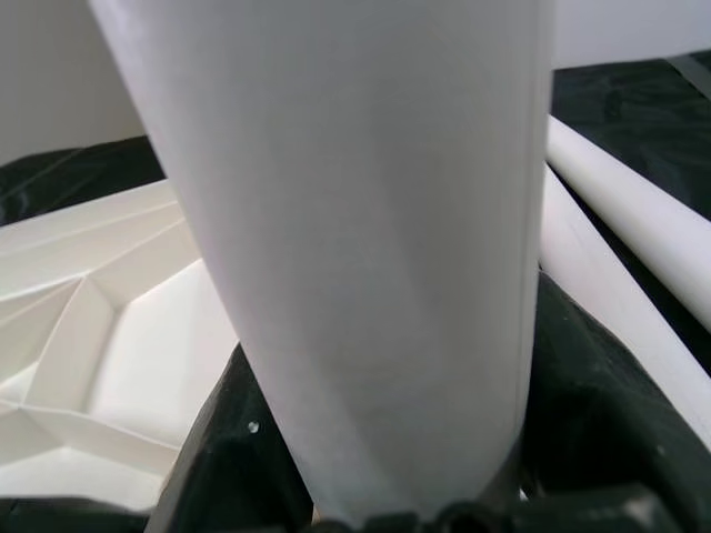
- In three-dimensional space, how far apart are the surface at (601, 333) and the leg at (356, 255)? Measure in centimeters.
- I get 4.1 centimeters.
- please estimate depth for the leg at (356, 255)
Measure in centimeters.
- About 5.1 centimeters from the camera.
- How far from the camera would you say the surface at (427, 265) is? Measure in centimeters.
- It's roughly 5.3 centimeters from the lens.
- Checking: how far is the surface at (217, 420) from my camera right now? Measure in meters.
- The surface at (217, 420) sits about 0.061 meters away.
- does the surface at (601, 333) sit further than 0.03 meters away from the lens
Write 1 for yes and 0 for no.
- 1
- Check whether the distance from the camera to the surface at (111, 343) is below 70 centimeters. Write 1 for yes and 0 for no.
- 1
